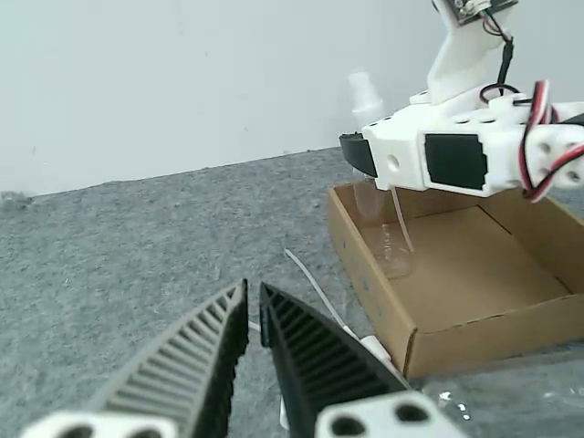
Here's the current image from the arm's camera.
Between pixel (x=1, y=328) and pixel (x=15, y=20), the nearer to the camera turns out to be pixel (x=1, y=328).
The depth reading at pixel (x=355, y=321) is 11.4 inches.
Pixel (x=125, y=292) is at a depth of 12.6 inches.
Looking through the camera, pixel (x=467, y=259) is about 12.8 inches away.
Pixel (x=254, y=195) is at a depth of 15.9 inches.
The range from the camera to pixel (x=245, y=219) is 14.8 inches.
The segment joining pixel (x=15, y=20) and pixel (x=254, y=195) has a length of 10.8 inches.
